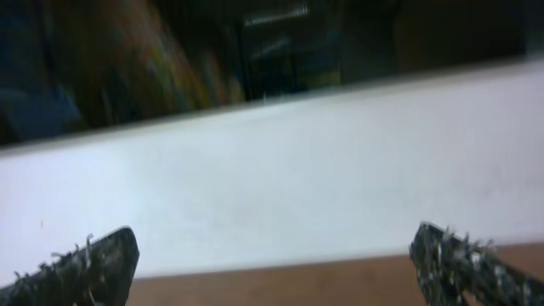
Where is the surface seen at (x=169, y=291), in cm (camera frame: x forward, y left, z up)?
(61.0, 22.3, -31.0)

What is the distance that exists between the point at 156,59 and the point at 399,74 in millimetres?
631

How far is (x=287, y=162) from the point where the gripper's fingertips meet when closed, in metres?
0.55

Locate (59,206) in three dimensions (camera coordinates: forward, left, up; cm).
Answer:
(72.3, 55.5, -14.4)

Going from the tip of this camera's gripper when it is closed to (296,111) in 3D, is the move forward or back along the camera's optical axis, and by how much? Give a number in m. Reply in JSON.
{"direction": "forward", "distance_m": 0.534}

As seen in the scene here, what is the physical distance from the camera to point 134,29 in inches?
29.30

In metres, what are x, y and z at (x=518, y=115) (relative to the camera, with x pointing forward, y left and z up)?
(0.576, -0.526, 0.077)

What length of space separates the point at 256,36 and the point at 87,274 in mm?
732

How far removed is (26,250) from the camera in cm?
75.1

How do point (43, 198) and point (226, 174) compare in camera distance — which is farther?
point (43, 198)

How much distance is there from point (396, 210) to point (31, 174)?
92.6 cm

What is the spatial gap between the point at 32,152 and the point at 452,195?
104.0cm

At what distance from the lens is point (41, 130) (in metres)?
0.80

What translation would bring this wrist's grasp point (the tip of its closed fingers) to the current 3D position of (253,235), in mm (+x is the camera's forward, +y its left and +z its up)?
(569, 38, -165)

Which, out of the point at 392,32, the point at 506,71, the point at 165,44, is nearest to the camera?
the point at 506,71

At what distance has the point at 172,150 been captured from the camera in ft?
2.20

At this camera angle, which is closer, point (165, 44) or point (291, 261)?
point (291, 261)

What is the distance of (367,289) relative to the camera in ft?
1.67

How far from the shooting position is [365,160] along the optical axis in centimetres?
62.0

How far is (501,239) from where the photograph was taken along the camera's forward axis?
0.60 m

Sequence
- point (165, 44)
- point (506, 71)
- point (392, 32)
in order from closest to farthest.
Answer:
point (506, 71) → point (392, 32) → point (165, 44)

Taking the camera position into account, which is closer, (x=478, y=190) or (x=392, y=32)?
(x=478, y=190)

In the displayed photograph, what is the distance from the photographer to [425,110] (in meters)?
0.60

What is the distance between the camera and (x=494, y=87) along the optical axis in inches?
22.71

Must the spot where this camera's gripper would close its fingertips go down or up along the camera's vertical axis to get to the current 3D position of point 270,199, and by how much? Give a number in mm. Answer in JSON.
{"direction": "down", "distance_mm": 77}

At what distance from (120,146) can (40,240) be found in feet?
1.18

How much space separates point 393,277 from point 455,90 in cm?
41.1
